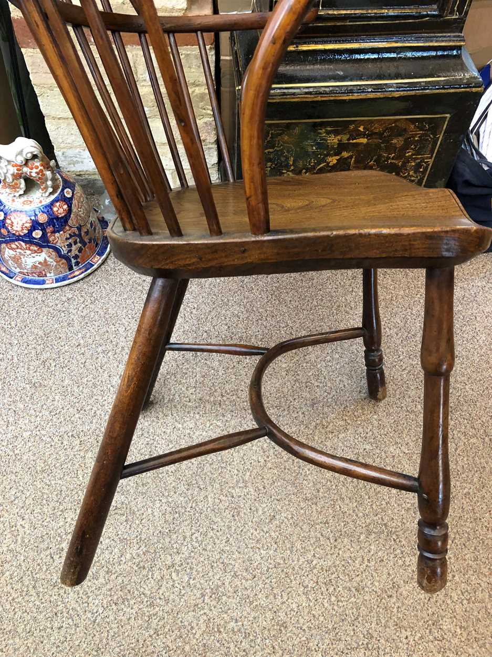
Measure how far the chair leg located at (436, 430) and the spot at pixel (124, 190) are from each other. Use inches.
~18.2 inches
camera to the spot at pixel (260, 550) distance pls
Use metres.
It's 0.991 metres away.
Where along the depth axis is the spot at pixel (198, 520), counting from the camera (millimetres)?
It's about 1030 millimetres away.
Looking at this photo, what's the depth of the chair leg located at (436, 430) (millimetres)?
Estimated at 801 millimetres.
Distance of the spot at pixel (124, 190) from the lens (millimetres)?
706 millimetres.
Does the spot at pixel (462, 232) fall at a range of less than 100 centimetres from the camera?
yes
